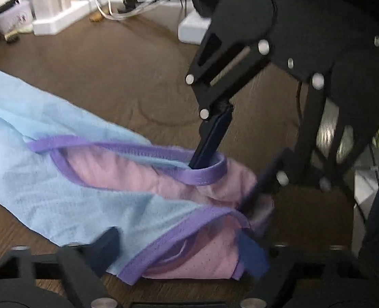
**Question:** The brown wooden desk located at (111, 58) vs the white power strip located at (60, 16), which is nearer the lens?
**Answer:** Looks like the brown wooden desk.

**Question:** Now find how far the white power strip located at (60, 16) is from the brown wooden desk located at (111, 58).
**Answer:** Around 21.6 cm, point to point.

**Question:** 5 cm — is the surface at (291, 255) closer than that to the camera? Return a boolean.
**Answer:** false

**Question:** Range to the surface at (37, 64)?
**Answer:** 35.1 cm from the camera.

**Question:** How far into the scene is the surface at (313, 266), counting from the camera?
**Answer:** I'd say 7.7 cm.

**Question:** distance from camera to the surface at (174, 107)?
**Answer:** 27.8 cm, roughly.

